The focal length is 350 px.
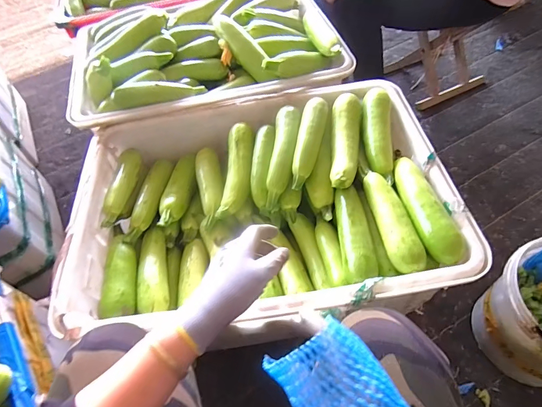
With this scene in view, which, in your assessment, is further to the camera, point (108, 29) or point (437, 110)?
point (437, 110)

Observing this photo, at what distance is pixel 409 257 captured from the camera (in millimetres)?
570

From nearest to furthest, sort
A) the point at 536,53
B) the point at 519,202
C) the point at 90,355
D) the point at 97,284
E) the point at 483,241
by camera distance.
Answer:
the point at 90,355 → the point at 483,241 → the point at 97,284 → the point at 519,202 → the point at 536,53

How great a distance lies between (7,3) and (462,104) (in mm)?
2443

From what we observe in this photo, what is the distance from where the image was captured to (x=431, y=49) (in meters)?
1.244

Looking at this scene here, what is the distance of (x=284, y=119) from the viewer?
0.763m

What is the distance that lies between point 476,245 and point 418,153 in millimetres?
213

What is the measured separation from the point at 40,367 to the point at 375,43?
1207 mm

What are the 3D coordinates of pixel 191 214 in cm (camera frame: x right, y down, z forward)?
(-17.9, 2.6, 79.0)

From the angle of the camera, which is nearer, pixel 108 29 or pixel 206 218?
pixel 206 218

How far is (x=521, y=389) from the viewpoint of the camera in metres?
0.735

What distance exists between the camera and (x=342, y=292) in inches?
20.89

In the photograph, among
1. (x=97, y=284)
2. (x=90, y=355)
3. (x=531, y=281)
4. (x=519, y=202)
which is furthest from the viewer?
(x=519, y=202)

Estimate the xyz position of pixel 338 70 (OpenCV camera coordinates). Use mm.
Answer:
(167, -326, 858)

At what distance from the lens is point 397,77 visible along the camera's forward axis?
1390mm

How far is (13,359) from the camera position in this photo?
1.673ft

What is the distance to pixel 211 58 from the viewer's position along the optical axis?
89.0 centimetres

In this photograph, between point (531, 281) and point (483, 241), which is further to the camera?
point (531, 281)

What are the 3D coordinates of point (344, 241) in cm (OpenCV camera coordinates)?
(13.4, 6.9, 63.3)

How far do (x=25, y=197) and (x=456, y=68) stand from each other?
1.521 m

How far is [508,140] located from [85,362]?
1313 millimetres

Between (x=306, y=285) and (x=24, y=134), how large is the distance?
45.50 inches

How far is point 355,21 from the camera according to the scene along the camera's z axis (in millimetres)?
1094
